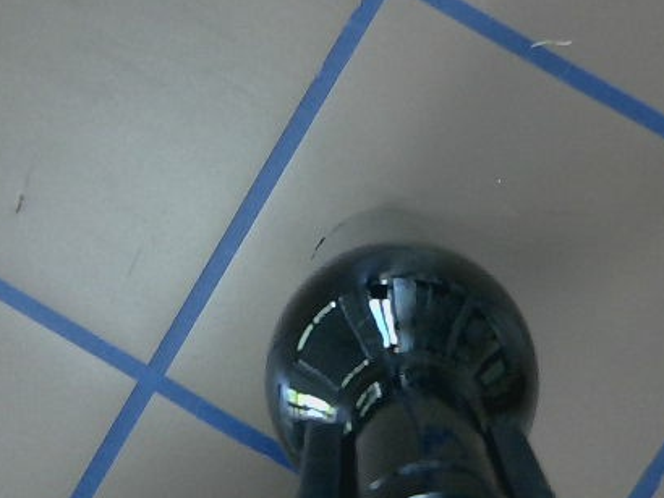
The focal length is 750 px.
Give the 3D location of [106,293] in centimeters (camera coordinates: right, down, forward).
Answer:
(-11.5, 2.2, 39.0)

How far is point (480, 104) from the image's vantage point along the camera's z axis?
35.9 centimetres

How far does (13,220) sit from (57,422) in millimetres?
108

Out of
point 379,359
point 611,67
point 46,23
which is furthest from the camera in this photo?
point 46,23

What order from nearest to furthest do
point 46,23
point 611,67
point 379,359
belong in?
point 379,359, point 611,67, point 46,23

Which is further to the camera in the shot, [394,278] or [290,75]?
[290,75]

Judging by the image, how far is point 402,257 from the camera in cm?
19.0

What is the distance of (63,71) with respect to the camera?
1.233 ft

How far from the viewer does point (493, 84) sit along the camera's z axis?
35.7cm

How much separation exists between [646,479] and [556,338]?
0.09m

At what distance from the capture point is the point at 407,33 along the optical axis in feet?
1.17

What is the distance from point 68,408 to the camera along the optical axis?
40.0cm

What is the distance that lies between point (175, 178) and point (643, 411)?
0.26 m

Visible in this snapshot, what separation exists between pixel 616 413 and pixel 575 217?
100 millimetres

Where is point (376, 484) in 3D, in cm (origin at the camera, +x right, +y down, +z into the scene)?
(0.7, 3.8, 12.5)

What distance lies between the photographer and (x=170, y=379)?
0.39m

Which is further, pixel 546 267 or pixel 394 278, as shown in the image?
pixel 546 267

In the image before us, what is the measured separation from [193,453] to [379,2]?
0.25 metres

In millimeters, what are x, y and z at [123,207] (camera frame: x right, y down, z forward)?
(-105, -21, 383)

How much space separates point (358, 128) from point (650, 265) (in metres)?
0.16

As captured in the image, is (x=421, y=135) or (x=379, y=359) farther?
(x=421, y=135)

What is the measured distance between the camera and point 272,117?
36.9 centimetres

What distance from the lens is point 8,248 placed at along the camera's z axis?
391mm
